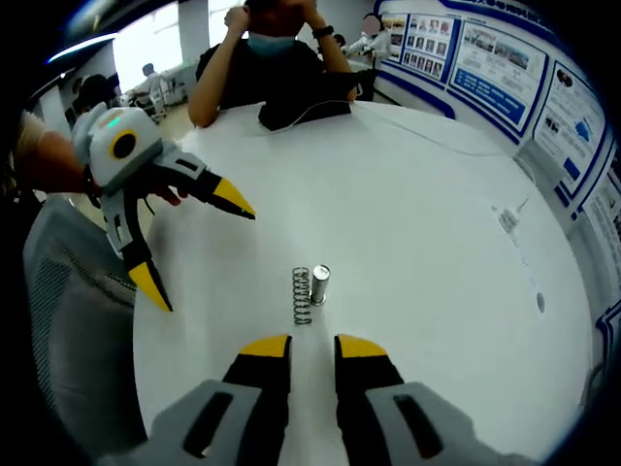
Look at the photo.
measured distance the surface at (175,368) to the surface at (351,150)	39.9 cm.
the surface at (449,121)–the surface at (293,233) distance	78.4 cm.
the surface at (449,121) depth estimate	56.5 cm.
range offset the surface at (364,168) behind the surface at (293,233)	7.9 cm.
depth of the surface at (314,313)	17.8 cm.
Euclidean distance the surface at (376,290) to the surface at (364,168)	20.0 cm.
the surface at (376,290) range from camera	19.3 cm.
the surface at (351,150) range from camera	33.5 cm.
